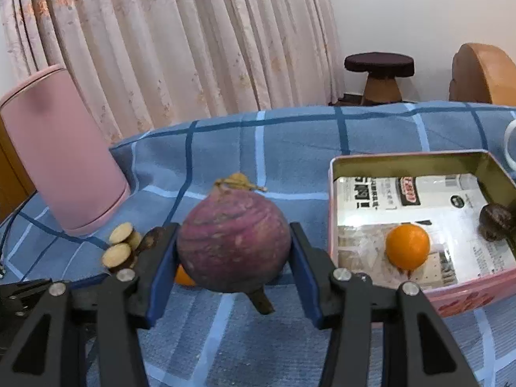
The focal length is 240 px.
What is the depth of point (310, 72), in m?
1.88
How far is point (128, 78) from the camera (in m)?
0.93
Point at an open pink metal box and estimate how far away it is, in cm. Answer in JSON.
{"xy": [438, 160], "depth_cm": 18.5}
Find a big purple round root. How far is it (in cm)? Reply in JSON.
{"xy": [234, 245], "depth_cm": 8.6}
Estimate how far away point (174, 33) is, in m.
1.04
